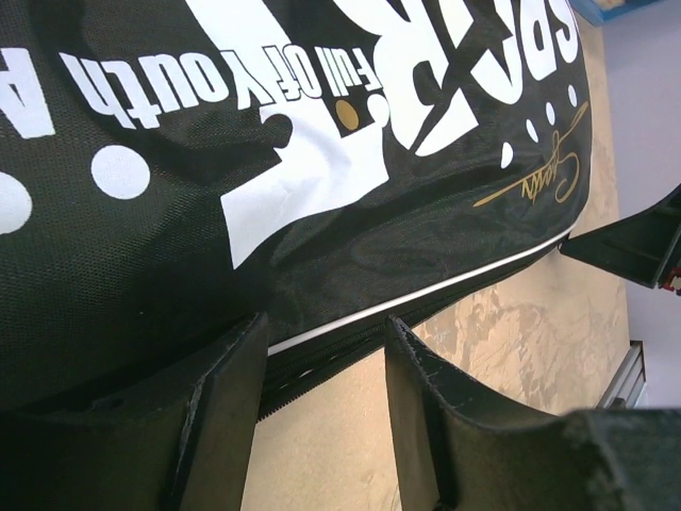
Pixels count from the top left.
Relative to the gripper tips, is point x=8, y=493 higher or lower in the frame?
lower
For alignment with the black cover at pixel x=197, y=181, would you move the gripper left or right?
left
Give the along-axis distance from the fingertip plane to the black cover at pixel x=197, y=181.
5 mm
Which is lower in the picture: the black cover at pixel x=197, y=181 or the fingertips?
the fingertips
